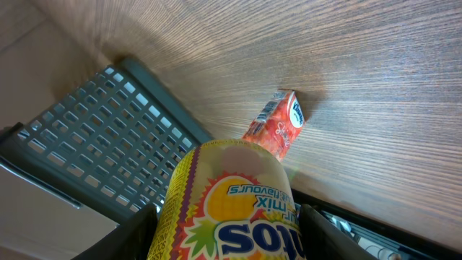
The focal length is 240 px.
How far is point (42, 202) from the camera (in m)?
0.720
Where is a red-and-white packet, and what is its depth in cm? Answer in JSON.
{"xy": [275, 128], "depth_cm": 23.5}
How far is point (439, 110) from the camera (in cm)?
16.0
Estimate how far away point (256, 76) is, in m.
0.262
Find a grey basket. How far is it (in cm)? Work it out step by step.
Position in the image: (98, 150)
Edges: (58, 194), (165, 92)
Size in pixels = sqrt((165 - 58)^2 + (194 - 92)^2) = 148 px
Real size ≈ 27.6 cm
Depth = focal length * real size / size in pixels = 240 * 27.6 / 148 = 44.8 cm
